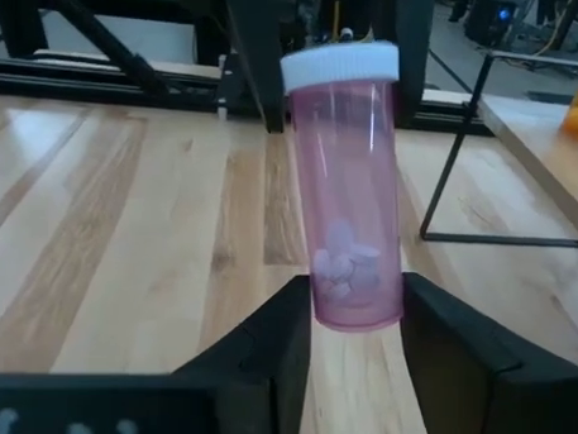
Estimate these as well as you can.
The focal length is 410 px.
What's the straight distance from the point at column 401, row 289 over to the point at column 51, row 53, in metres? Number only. 0.705
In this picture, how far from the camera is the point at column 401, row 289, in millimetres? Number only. 99
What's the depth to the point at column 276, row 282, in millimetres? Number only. 337
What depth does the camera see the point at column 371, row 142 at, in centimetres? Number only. 9.2
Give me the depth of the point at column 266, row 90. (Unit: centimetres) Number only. 9.0
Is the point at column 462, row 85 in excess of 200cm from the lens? yep
